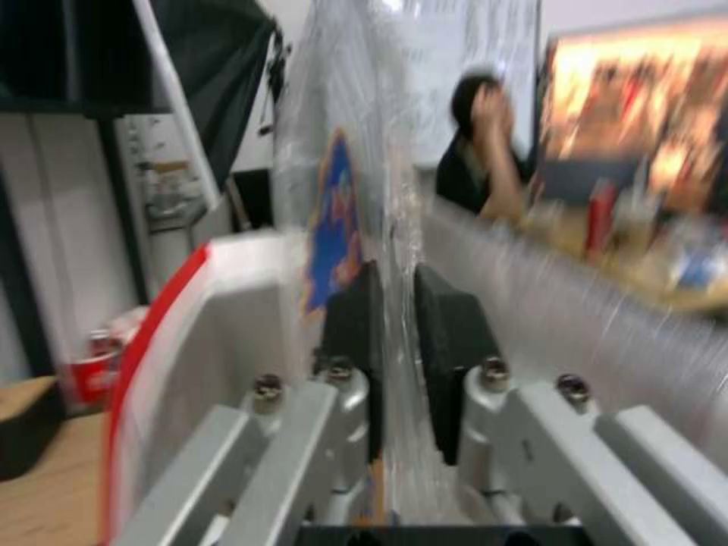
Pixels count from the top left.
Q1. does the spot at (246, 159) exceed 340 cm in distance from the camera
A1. no

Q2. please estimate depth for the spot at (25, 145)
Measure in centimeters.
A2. Maybe 74.8 cm.

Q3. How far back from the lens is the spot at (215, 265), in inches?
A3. It's 10.1 in away.

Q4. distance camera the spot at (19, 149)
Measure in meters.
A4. About 0.727 m.

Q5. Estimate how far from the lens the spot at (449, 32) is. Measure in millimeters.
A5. Around 2391 mm.

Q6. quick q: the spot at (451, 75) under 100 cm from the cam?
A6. no

